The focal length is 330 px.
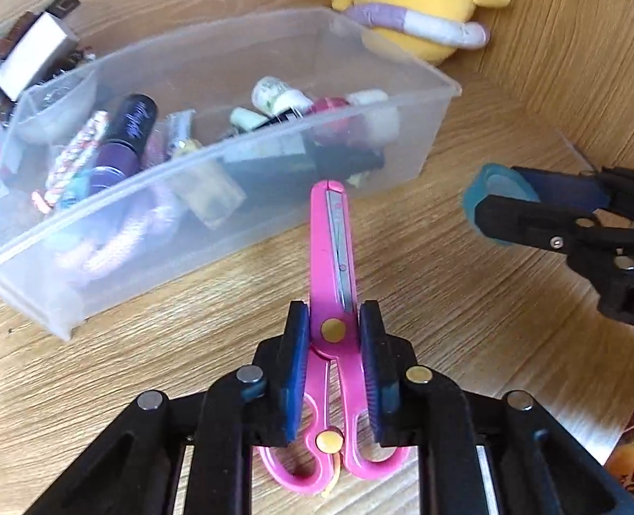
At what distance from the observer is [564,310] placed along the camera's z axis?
16.5 cm

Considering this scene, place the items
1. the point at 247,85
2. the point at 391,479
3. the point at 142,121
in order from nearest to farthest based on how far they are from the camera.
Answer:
the point at 391,479 → the point at 142,121 → the point at 247,85

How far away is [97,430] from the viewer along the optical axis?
12.0 centimetres

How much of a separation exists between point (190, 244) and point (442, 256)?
139mm

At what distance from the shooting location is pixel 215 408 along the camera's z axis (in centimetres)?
6.8

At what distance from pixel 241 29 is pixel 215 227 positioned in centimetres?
16.9

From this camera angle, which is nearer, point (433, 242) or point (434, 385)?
point (434, 385)

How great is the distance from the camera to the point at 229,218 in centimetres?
15.1

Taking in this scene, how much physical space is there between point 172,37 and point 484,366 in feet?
0.95

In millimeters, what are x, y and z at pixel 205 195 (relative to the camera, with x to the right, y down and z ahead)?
(-46, -25, 129)

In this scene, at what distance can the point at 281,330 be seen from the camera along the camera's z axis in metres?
0.16

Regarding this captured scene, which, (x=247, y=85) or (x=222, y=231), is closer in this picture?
(x=222, y=231)

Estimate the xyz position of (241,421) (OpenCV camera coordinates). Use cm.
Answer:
(-1.7, 3.6, 6.5)

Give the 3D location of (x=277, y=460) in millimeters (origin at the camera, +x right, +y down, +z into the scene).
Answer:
(-18, 86, 120)

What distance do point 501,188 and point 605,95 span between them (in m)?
0.23

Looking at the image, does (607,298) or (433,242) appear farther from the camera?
(433,242)

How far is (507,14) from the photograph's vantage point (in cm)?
24.8

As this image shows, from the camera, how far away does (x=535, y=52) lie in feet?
0.82

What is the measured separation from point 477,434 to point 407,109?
0.478 feet

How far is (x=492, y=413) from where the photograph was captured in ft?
0.22

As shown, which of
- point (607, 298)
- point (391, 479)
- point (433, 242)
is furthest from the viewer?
point (433, 242)

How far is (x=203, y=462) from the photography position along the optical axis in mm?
53

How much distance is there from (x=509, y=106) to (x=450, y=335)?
281 mm
